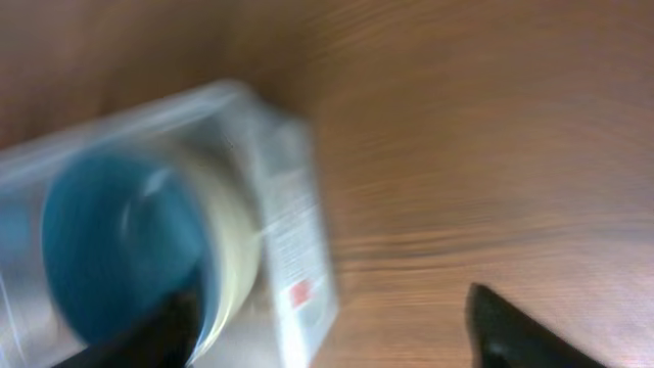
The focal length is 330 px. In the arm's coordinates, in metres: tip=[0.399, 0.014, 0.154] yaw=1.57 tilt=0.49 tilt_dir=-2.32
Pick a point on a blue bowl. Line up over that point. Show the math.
Blue bowl: at (128, 249)
Spot straight below the gripper: (406, 209)
Gap right in the image ≈ -0.248 m
Gap up in the image ≈ -0.051 m
Image right, in the arm's axes = (cos(yaw), sin(yaw)) = (cos(1.57), sin(1.57)) = (0.001, 1.000)
Image up, in the arm's axes = (-sin(yaw), cos(yaw)) = (-1.000, 0.001)
Move = gap right * image right + gap up * image up = -0.248 * (0.001, 1.000) + (-0.051) * (-1.000, 0.001) = (0.051, -0.248) m
Target = tip + move = (0.399, 0.014) + (0.051, -0.248) = (0.450, -0.234) m
Length of the move = sqrt(0.051^2 + (-0.248)^2) = 0.253 m
Lined up already (within 0.02 m)? 0.253 >= 0.02, so no
